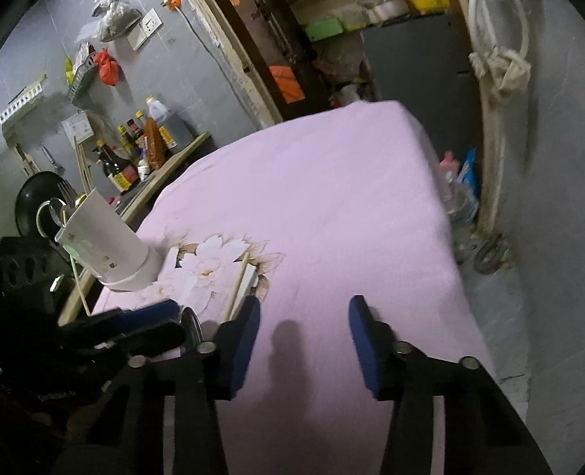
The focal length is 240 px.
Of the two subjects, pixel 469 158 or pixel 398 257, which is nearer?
pixel 398 257

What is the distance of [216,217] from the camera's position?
272mm

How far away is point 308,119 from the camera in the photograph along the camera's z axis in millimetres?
369

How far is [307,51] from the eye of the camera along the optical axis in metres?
1.236

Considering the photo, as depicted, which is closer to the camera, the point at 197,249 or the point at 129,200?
the point at 197,249

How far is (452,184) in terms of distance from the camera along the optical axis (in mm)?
884

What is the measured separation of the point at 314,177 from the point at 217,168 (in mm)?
198

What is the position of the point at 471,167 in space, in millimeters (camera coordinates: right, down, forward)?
(751, -303, 778)

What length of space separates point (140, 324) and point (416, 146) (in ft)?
1.004

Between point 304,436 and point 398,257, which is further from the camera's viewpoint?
point 398,257

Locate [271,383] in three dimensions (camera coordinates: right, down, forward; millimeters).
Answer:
(-12, 81, 116)

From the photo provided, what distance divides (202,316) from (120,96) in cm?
109.7

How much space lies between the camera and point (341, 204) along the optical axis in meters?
0.196

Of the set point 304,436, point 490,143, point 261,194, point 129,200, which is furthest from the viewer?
point 129,200

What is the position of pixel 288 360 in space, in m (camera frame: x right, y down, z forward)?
(-0.003, 0.069, 0.123)

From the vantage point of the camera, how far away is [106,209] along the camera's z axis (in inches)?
8.31

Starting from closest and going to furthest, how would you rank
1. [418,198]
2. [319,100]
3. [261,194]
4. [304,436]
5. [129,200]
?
[304,436], [418,198], [261,194], [129,200], [319,100]

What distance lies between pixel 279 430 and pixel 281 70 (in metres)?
1.556

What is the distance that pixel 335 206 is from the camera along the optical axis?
198mm

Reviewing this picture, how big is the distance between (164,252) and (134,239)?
0.046 metres

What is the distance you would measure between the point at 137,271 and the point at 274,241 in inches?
7.24

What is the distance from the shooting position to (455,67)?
24.49 inches

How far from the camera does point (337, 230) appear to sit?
0.179 meters
